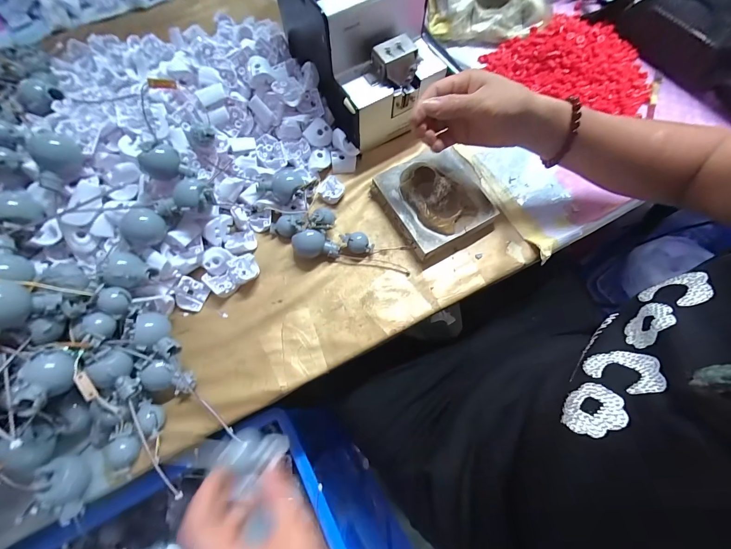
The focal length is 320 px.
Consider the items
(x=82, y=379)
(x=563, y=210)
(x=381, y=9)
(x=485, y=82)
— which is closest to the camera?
(x=82, y=379)

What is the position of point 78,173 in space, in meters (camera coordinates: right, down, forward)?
(-0.304, -0.107, 0.338)

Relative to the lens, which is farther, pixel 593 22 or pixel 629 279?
pixel 629 279

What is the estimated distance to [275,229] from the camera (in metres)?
0.38

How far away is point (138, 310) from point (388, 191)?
29.4 cm

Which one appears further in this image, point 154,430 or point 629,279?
point 629,279

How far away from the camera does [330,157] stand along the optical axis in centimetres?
41.4

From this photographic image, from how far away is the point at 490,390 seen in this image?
346mm

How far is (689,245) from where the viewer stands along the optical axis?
0.79 m

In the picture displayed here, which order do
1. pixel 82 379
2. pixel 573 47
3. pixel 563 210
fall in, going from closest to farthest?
pixel 82 379
pixel 563 210
pixel 573 47

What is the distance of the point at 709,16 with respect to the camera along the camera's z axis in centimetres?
45.3

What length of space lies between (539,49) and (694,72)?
0.799 feet

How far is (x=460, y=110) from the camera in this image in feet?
0.96

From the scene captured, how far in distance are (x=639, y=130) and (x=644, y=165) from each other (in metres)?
0.04

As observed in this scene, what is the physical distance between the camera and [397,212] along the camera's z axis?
0.37m

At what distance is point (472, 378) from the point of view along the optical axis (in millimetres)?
373

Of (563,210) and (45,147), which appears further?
(563,210)

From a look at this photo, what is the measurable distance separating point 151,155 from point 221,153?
0.245 feet

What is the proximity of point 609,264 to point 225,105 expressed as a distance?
876mm

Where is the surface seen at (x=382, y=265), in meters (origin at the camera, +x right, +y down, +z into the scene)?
(0.020, -0.010, 0.371)

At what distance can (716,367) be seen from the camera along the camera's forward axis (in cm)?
14.6

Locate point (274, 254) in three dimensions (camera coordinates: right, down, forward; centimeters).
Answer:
(-10.9, -2.3, 38.2)

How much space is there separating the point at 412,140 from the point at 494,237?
0.17m
